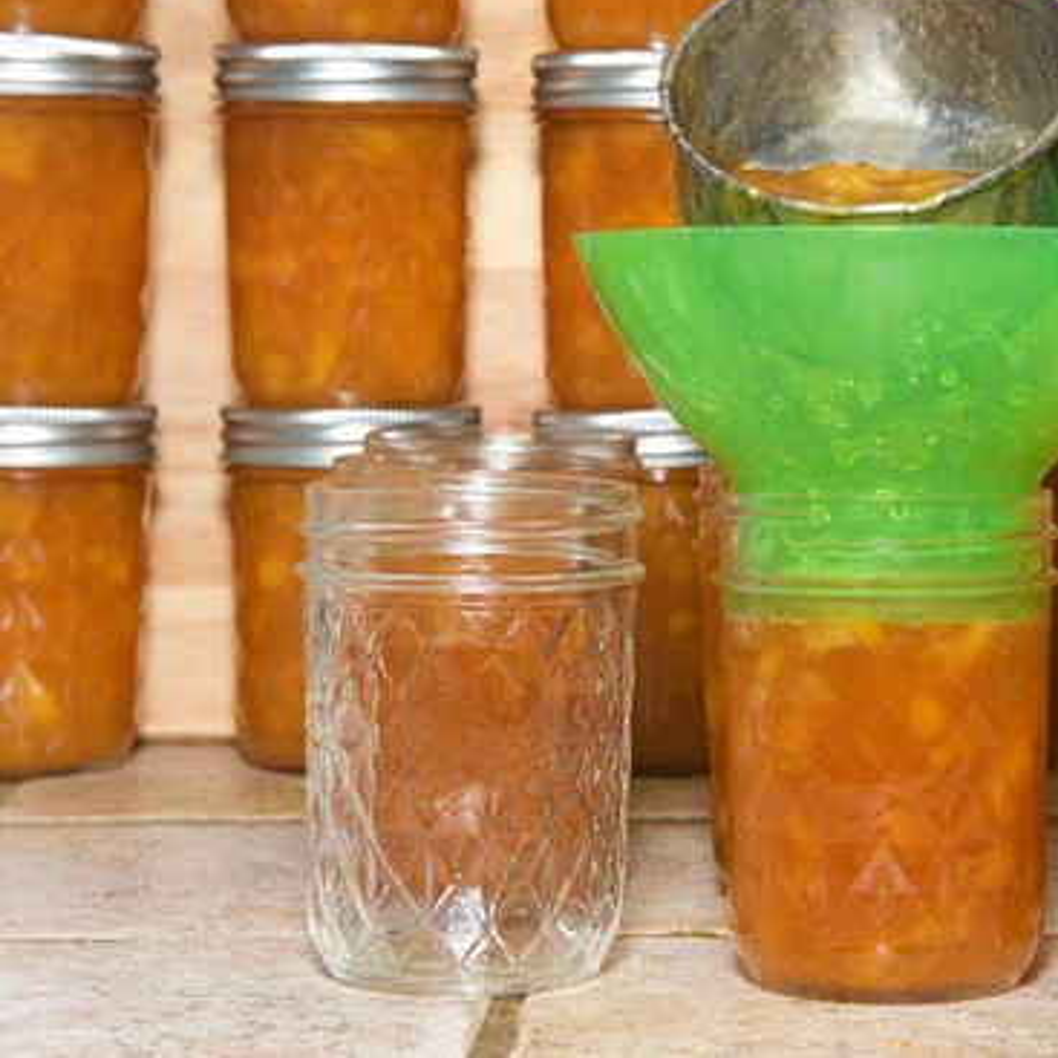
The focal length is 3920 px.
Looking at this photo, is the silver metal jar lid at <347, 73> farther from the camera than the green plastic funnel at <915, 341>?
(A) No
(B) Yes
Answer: (B)
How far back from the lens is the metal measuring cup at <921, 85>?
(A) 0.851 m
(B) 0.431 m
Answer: (A)
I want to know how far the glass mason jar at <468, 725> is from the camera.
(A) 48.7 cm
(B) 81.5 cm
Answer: (B)
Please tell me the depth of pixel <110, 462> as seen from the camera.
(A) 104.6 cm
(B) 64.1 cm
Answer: (A)
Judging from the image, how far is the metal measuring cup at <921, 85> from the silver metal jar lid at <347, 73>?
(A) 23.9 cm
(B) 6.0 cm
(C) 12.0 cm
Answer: (A)
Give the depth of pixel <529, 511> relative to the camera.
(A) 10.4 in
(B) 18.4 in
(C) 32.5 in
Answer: (C)
